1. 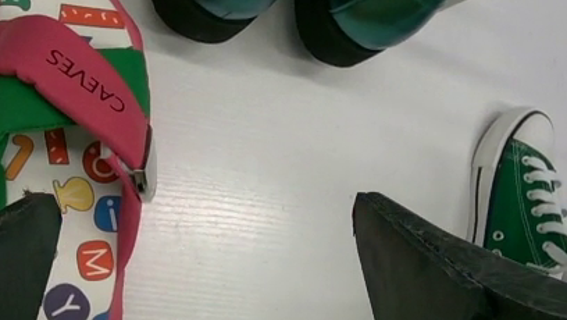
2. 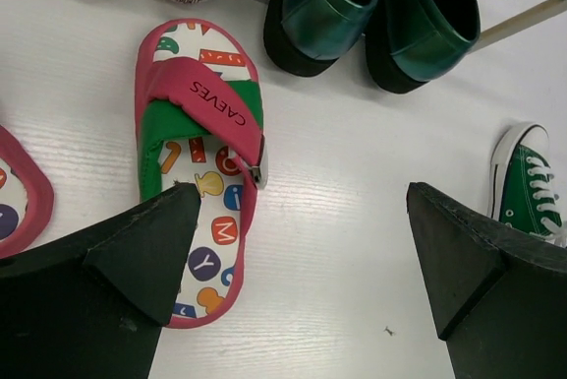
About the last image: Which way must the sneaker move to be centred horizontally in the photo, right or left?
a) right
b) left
b)
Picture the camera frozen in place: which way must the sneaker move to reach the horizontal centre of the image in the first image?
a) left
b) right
a)
